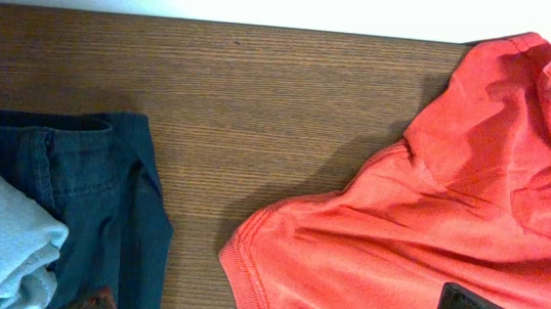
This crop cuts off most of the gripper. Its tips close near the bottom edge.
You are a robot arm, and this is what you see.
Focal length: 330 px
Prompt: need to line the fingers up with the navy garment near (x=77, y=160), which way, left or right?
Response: Left

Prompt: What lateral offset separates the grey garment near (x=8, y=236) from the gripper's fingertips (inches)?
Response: Left 5.0in

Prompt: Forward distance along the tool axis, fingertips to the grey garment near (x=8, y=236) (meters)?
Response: 0.058m

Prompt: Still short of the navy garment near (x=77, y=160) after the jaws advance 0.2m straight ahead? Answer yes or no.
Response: No

